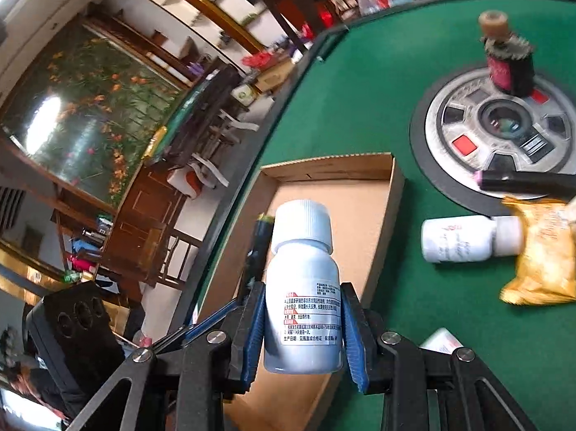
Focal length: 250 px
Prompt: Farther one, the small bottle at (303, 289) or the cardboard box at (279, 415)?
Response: cardboard box

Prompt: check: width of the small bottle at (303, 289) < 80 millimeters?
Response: yes

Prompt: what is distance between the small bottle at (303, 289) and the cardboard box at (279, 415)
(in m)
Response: 0.201

